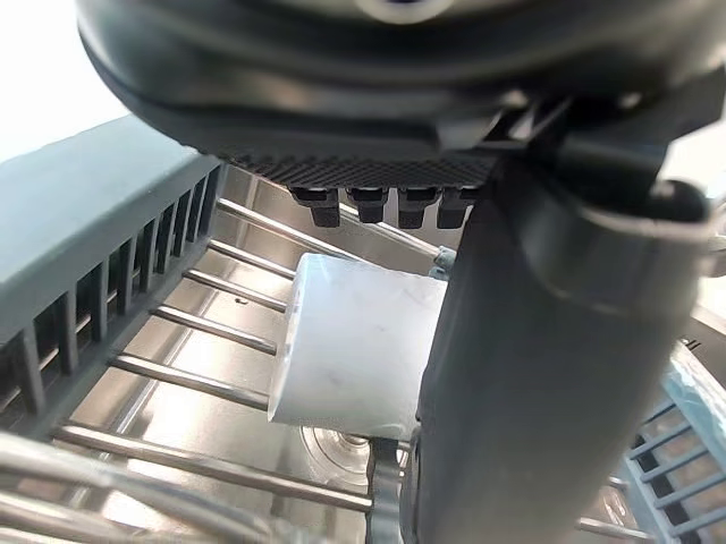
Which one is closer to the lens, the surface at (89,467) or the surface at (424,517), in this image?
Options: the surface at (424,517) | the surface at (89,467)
the surface at (424,517)

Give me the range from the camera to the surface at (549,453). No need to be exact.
5 centimeters.

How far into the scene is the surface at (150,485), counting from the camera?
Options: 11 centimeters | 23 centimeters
11 centimeters

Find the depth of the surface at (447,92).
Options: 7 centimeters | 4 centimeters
4 centimeters

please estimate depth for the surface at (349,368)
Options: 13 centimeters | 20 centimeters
13 centimeters

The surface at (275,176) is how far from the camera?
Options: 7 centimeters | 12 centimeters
7 centimeters

